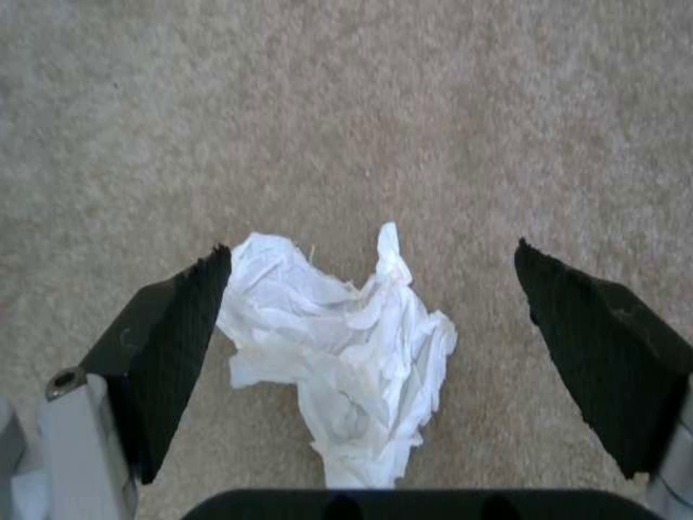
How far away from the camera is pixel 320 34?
0.717ft

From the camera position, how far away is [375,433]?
145mm

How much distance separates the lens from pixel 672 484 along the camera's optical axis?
70mm

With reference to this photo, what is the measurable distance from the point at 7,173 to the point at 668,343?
0.271 m

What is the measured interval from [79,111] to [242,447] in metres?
0.165

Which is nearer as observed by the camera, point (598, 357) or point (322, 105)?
point (598, 357)

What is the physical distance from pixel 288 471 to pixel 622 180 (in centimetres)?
22.0

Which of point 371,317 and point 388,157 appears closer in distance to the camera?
point 371,317

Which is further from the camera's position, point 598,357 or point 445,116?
point 445,116

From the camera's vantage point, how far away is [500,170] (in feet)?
0.660

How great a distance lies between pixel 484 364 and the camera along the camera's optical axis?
0.561 feet

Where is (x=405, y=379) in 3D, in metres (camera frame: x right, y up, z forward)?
(0.024, -0.039, 0.152)

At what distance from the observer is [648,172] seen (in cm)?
20.8

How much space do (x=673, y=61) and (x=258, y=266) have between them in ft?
0.927

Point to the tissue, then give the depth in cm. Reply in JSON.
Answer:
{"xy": [346, 354], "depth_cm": 15.6}

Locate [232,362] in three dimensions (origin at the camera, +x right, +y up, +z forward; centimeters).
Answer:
(-5.0, -3.3, 14.9)

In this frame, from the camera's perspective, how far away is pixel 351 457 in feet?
0.458

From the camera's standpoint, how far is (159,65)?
0.204 m
